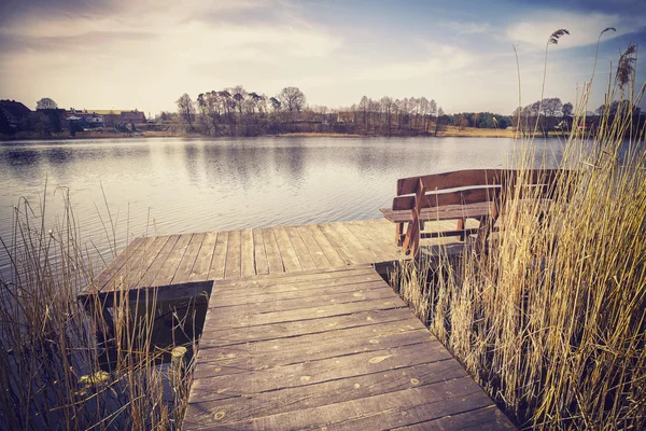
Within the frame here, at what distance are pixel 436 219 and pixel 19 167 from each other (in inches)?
803

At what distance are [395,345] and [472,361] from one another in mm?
783

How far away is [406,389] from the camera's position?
1688mm

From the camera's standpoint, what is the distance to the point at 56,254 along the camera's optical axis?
201 inches

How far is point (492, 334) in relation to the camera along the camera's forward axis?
2.73m

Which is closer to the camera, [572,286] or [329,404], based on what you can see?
[329,404]

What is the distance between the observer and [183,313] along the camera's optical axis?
3.77 metres

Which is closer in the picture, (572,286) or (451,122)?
(572,286)

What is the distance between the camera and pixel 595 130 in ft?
6.73

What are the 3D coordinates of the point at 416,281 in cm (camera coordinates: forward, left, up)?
(308, -96, -68)

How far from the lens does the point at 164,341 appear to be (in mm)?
3393

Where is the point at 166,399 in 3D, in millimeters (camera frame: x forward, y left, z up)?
(2602, 1363, -1597)

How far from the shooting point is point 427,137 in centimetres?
4956

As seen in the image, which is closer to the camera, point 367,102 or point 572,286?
point 572,286

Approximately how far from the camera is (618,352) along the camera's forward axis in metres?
1.66

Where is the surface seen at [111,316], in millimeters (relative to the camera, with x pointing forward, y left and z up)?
(3488, 2469, -1175)

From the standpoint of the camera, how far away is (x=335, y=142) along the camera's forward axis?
36.2m

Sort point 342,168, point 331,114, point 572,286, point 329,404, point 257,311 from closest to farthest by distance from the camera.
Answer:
point 329,404
point 572,286
point 257,311
point 342,168
point 331,114

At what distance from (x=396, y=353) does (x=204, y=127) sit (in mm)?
52811

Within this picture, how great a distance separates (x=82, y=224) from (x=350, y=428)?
8.25 m

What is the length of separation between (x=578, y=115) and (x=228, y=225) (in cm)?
678

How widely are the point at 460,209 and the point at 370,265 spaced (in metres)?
1.42

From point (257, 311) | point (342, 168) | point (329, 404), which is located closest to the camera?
point (329, 404)
